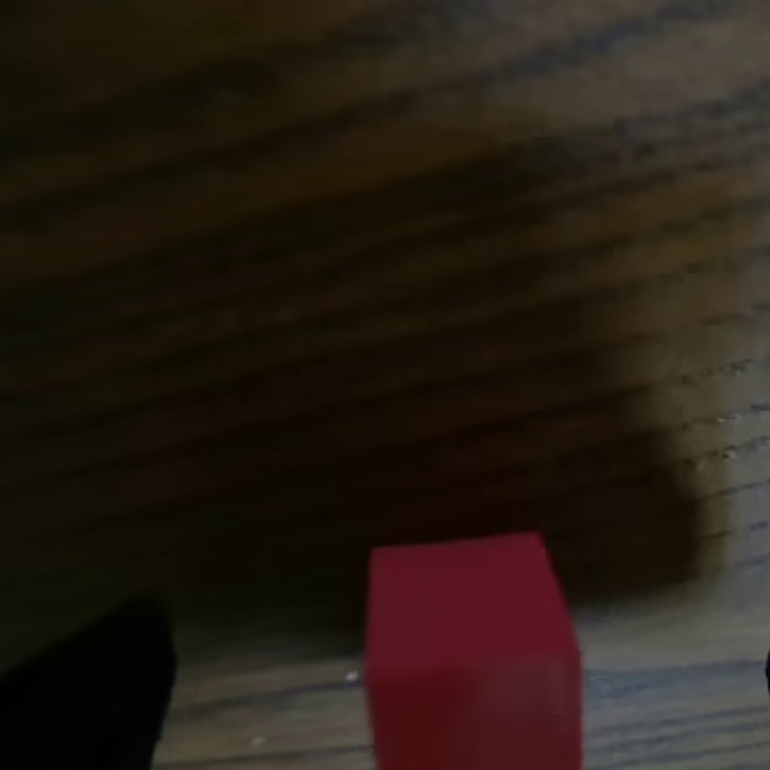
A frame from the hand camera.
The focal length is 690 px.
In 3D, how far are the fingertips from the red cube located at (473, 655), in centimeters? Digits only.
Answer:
2.0
